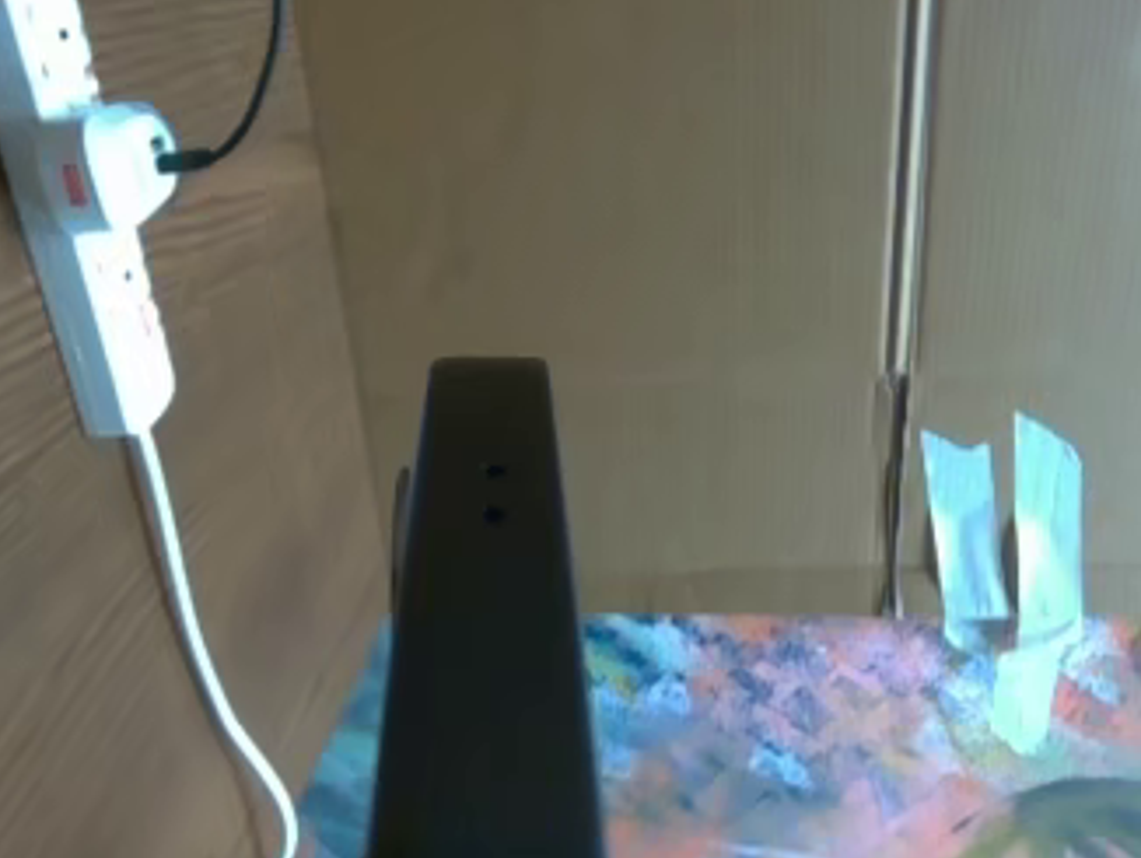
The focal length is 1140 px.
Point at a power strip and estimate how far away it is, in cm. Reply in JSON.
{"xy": [82, 145], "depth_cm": 47.0}
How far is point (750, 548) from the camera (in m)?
0.983
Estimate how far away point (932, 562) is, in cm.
95.9
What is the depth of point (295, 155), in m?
0.836
